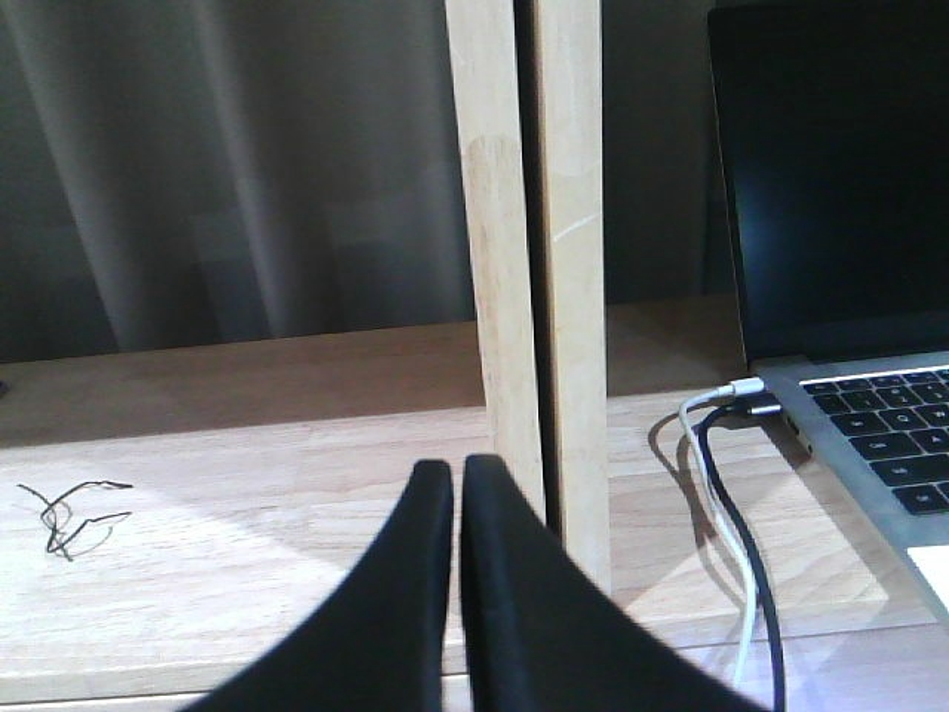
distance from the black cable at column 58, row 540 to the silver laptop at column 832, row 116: 493 mm
